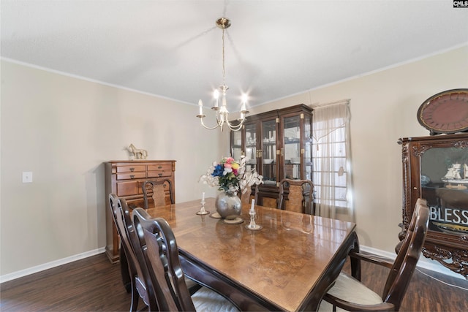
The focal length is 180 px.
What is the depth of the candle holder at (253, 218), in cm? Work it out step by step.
Endpoints: (251, 205), (259, 229)
Physical size: about 20.0 cm
Size in pixels = sqrt((259 - 251)^2 + (229 - 205)^2) = 25 px
Depth = focal length * physical size / size in pixels = 180 * 20.0 / 25 = 144.0 cm
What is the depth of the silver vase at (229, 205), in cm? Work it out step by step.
Endpoints: (228, 191), (228, 219)
Physical size: about 24.5 cm
Size in pixels = 219 - 191 = 28 px
Depth = focal length * physical size / size in pixels = 180 * 24.5 / 28 = 157.5 cm
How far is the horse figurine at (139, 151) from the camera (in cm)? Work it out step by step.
Endpoints: (128, 146), (147, 156)
Physical size: about 34.8 cm
Size in pixels = sqrt((147 - 128)^2 + (156 - 146)^2) = 21 px
Depth = focal length * physical size / size in pixels = 180 * 34.8 / 21 = 298.3 cm
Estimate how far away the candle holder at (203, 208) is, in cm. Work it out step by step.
Endpoints: (202, 200), (202, 215)
Physical size: about 15.1 cm
Size in pixels = 215 - 200 = 15 px
Depth = focal length * physical size / size in pixels = 180 * 15.1 / 15 = 181.2 cm
